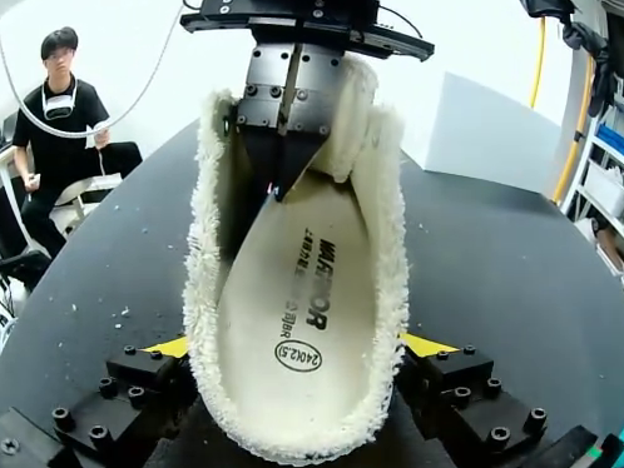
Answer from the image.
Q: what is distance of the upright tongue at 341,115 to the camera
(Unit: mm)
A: 121 mm
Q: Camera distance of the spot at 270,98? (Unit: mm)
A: 114 mm
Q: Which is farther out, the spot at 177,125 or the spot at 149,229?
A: the spot at 177,125
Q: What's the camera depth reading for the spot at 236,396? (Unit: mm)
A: 68 mm
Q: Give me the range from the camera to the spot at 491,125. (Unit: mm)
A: 288 mm
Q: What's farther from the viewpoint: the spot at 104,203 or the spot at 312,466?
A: the spot at 104,203
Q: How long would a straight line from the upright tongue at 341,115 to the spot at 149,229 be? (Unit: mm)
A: 167 mm
